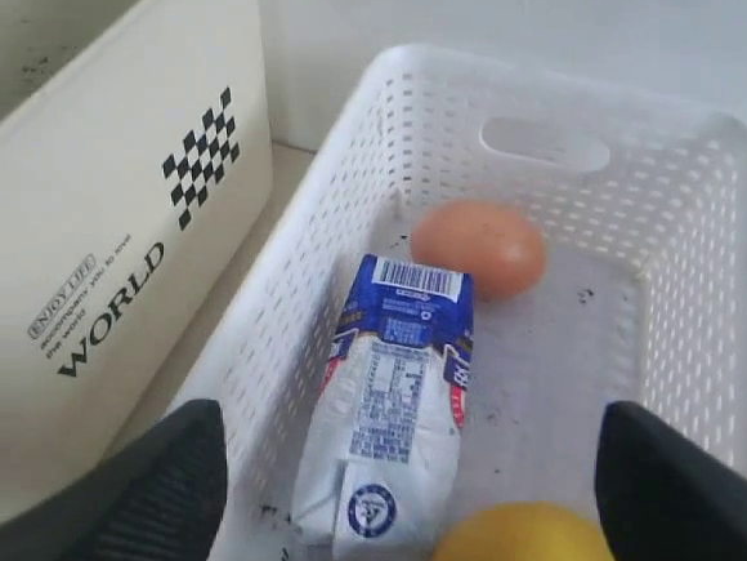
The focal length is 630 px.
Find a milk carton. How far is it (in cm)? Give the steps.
Location: (393, 403)
Endpoints: (319, 398), (460, 435)
Apparent size = sqrt((460 - 319)^2 + (435 - 398)^2) = 146 px
Real size: about 4.7 cm
Depth = focal length * real size / apparent size = 630 * 4.7 / 146 = 20.3 cm
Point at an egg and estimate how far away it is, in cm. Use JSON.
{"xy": [479, 248], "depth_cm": 26.8}
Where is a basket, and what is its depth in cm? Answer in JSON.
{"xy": [694, 217], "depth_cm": 25.5}
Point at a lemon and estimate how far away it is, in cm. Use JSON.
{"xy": [528, 559], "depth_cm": 17.5}
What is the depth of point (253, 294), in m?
0.181
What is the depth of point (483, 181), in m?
0.287
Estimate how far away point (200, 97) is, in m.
0.213
